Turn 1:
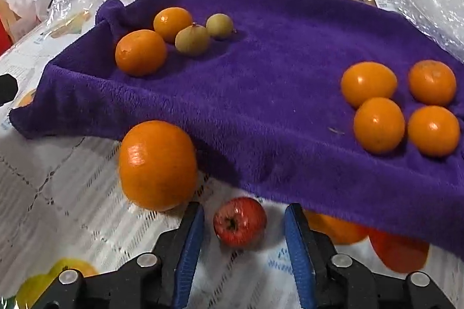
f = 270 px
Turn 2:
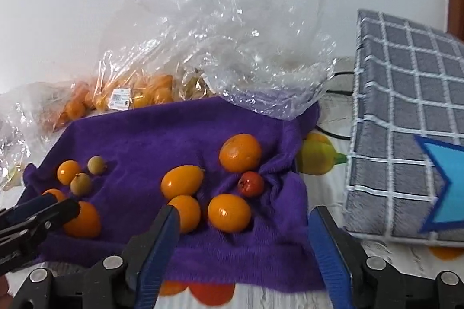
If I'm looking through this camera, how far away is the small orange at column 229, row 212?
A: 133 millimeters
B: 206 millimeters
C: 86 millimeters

B

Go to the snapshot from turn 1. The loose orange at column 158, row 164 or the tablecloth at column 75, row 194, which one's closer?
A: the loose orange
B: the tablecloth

A

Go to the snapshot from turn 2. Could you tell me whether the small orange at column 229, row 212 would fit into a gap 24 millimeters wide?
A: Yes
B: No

B

